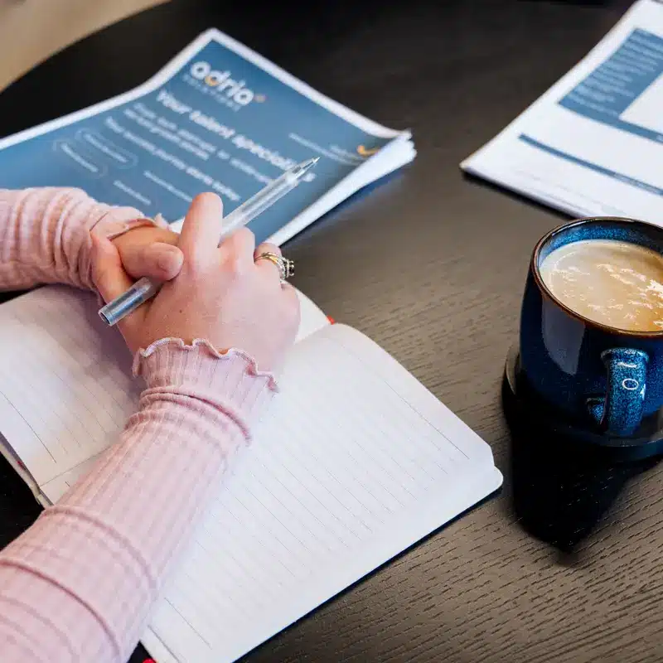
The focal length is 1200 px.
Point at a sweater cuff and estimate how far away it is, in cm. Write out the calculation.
Pixel: (206, 378)
Opposite edges: (135, 355), (271, 398)
Size in the image = sqrt((271 - 135)^2 + (398 - 355)^2) = 143 px
Actual size ≈ 8.2 cm
Distance from the camera = focal length * actual size / size in the image = 1200 * 8.2 / 143 = 68.8 cm
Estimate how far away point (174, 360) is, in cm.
69.2
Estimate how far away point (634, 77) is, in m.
0.965
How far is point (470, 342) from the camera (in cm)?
76.6
